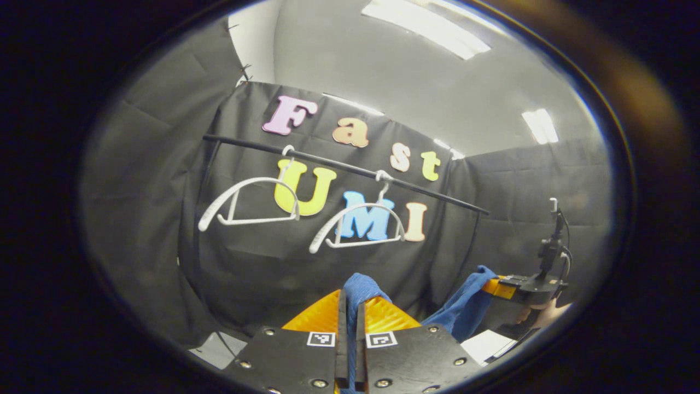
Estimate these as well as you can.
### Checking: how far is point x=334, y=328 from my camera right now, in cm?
7.8

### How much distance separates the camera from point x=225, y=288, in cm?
66.6

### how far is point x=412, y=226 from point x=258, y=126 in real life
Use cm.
119.2

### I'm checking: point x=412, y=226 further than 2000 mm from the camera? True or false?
False

